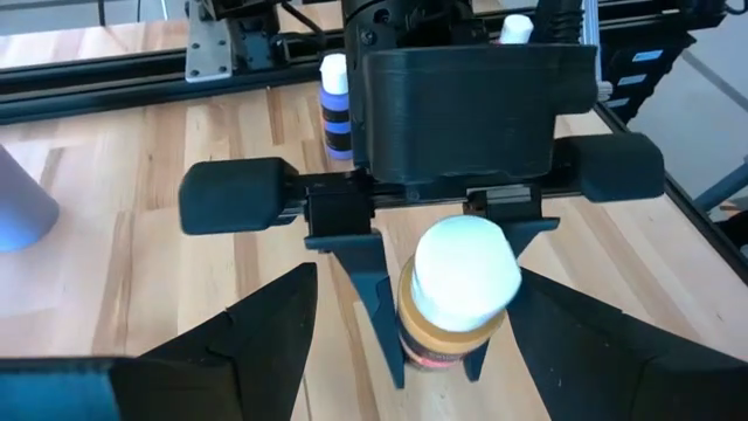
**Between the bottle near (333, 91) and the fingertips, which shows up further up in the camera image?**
The bottle near (333, 91)

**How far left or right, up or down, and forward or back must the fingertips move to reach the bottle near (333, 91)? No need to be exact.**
Left by 5 centimeters, up by 4 centimeters, forward by 24 centimeters

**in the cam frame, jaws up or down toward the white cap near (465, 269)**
Up

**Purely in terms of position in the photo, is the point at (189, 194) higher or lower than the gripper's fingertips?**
Higher

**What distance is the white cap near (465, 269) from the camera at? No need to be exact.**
Approximately 9 centimeters

